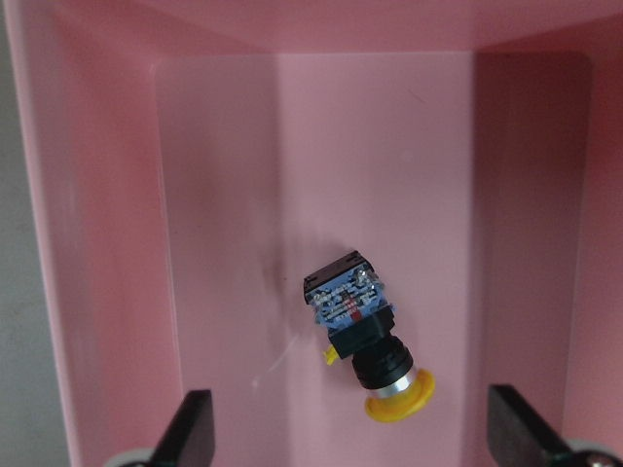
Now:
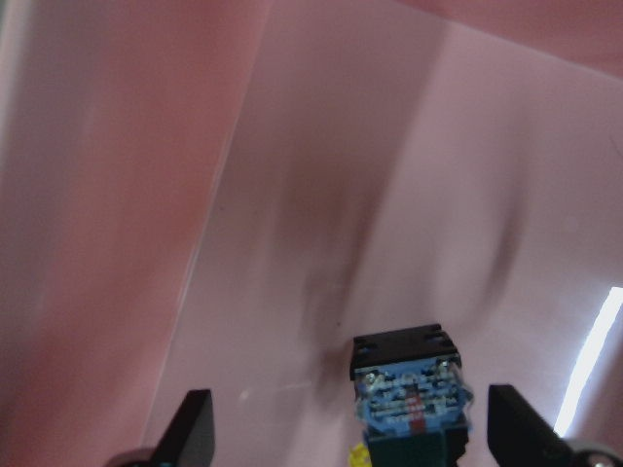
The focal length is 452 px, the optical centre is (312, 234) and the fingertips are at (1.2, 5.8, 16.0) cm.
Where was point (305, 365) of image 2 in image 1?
[276, 310]
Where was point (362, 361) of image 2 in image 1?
[309, 288]
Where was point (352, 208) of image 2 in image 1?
[263, 200]
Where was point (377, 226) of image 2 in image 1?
[284, 205]
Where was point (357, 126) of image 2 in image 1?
[245, 144]
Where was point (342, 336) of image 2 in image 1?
[290, 285]
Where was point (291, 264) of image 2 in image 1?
[238, 254]
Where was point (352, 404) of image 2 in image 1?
[313, 319]
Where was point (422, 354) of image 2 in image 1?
[344, 270]
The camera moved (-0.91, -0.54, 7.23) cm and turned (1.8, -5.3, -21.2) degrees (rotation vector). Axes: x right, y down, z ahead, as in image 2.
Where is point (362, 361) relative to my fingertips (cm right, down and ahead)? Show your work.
In image 1: (309, 288)
Lens distortion: small
Corrected for the turn = (309, 288) rotated by (-1.8, 5.3, 21.2) degrees = (328, 305)
Shift in y = 305 - 361 = -56 px
Pixels from centre = 305 - 234 = 71 px
Depth = (focal length · move down - pixels from centre · move ahead) / shift = (452 · (-0.54) - 71 · 7.23) / (-56) = (-244.08 - 513.33) / (-56) = -757.41 / (-56) = 13.5 cm
Right of the camera = (x - centre x) · depth / focal length = (362 - 312) · 13.5 / 452 = 1.5 cm
Down from the camera = (y - centre y) · depth / focal length = (361 - 234) · 13.5 / 452 = 3.8 cm
Offset = (right, down, depth) - fingertips = (1.5, 3.8, 13.5) - (1.2, 5.8, 16.0) = (0.3, -2.0, -2.5) cm
Between the fingers? no
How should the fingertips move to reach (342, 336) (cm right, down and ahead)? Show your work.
In image 1: (290, 285)
Lens distortion: small
Corrected for the turn = (290, 285) rotated by (-1.8, 5.3, 21.2) degrees = (311, 295)
Shift in y = 295 - 336 = -41 px
Pixels from centre = 295 - 234 = 61 px
Depth = (focal length · move down - pixels from centre · move ahead) / shift = (452 · (-0.54) - 61 · 7.23) / (-41) = (-244.08 - 441.03) / (-41) = -685.11 / (-41) = 16.7 cm
Right of the camera = (x - centre x) · depth / focal length = (342 - 312) · 16.7 / 452 = 1.1 cm
Down from the camera = (y - centre y) · depth / focal length = (336 - 234) · 16.7 / 452 = 3.8 cm
Offset = (right, down, depth) - fingertips = (1.1, 3.8, 16.7) - (1.2, 5.8, 16.0) = (-0.1, -2.0, 0.7) cm
Between the fingers? no
